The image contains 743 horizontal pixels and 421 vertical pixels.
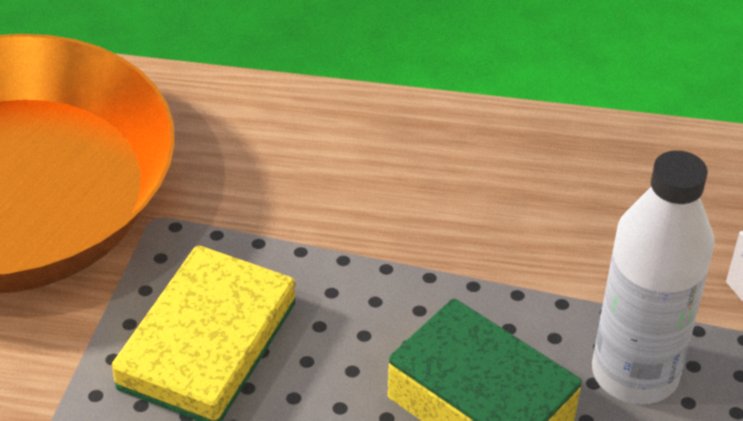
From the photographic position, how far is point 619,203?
1.09 meters

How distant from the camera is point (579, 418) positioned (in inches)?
37.93

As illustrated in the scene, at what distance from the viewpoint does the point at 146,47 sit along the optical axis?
2.37 metres

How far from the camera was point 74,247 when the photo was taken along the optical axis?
1.05 meters

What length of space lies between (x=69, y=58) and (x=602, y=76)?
1.33 meters

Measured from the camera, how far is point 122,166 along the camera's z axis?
1.11 m

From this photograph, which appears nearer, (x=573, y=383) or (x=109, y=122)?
(x=573, y=383)

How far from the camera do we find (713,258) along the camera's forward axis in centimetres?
106.0

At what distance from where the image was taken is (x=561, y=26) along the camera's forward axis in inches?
95.43

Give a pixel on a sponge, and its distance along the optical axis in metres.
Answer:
(204, 335), 0.973 metres

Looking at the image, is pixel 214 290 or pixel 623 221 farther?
pixel 214 290

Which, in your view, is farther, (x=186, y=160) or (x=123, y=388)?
(x=186, y=160)

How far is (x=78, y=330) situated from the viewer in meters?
1.01

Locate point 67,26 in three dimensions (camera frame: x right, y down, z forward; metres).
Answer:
(-0.473, -0.286, 2.405)

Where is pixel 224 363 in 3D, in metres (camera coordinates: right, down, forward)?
(-0.091, 0.095, 0.958)

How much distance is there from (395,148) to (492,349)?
0.760 ft

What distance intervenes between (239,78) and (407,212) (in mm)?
189

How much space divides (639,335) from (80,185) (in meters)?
0.41
